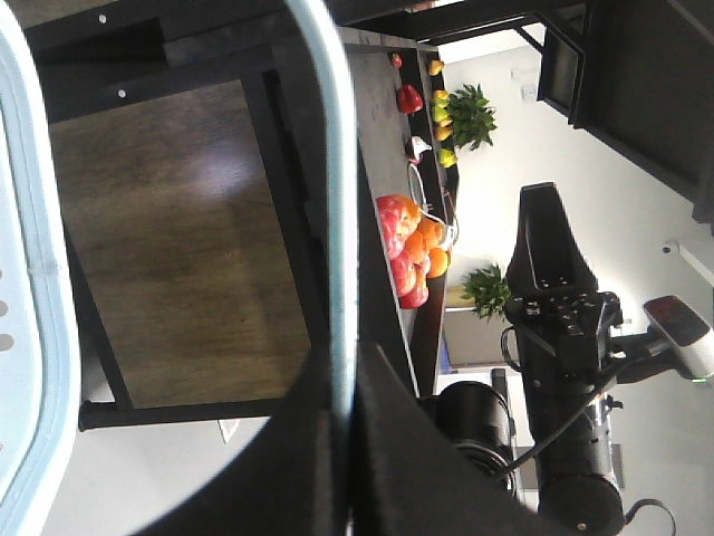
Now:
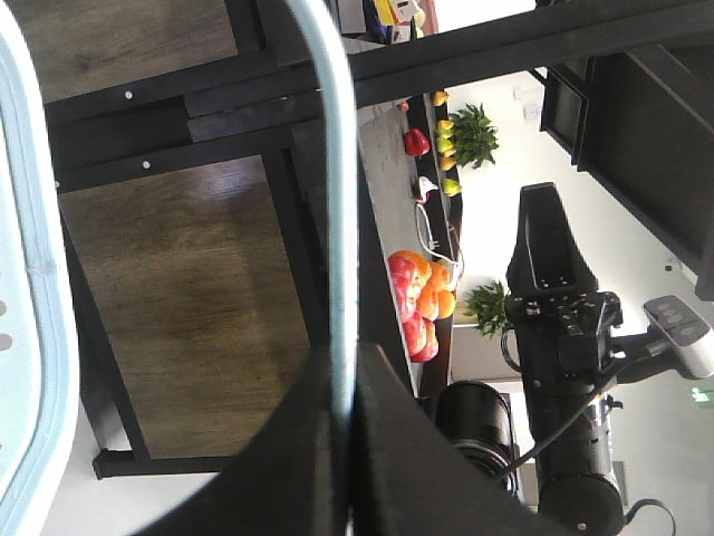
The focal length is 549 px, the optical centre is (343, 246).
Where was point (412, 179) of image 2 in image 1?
[404, 136]
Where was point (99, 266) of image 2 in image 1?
[77, 204]
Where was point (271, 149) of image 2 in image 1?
[251, 73]
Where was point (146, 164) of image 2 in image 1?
[122, 93]
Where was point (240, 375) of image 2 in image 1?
[223, 318]
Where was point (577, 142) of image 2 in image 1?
[573, 99]
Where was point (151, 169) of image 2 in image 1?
[127, 98]
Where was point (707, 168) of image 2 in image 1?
[706, 95]
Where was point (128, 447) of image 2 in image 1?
[111, 397]
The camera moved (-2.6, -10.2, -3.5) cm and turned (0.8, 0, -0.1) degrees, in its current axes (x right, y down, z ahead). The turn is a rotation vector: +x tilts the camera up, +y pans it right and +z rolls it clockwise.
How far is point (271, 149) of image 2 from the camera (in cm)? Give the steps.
Match in image 1: (251, 73)
Lens distortion: small
Without the rotation = (251, 73) rotated by (-0.8, 0, 0.1) degrees = (252, 81)
Parallax in y = 81 - 149 = -68 px
Pixels from centre = 81 - 246 = -165 px
Depth = (focal length * move down - pixels from centre * move ahead) / parallax = (549 * (-10.2) - (-165) * (-3.5)) / (-68) = (-5599.8 - 577.5) / (-68) = -6177.3 / (-68) = 90.8 cm
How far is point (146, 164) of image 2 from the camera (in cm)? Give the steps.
Match in image 1: (122, 93)
Lens distortion: small
Without the rotation = (122, 93) rotated by (-0.8, 0, 0.1) degrees = (123, 101)
Parallax in y = 101 - 164 = -63 px
Pixels from centre = 101 - 246 = -145 px
Depth = (focal length * move down - pixels from centre * move ahead) / parallax = (549 * (-10.2) - (-145) * (-3.5)) / (-63) = (-5599.8 - 507.5) / (-63) = -6107.3 / (-63) = 96.9 cm
